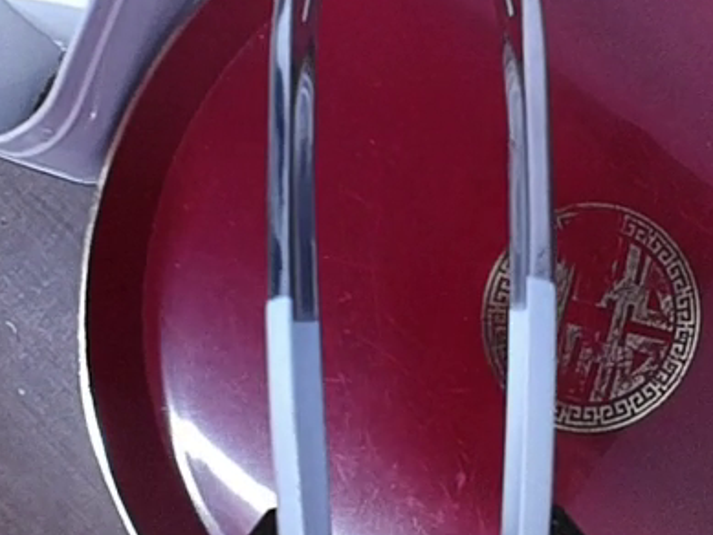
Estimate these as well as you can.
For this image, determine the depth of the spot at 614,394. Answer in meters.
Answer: Depth: 0.176 meters.
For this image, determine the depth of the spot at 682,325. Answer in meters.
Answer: Depth: 0.174 meters.
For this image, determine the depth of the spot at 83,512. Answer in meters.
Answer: Depth: 0.195 meters.
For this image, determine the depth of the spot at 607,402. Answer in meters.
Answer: Depth: 0.176 meters.
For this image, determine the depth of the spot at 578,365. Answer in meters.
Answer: Depth: 0.177 meters.
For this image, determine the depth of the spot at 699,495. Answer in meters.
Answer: Depth: 0.172 meters.
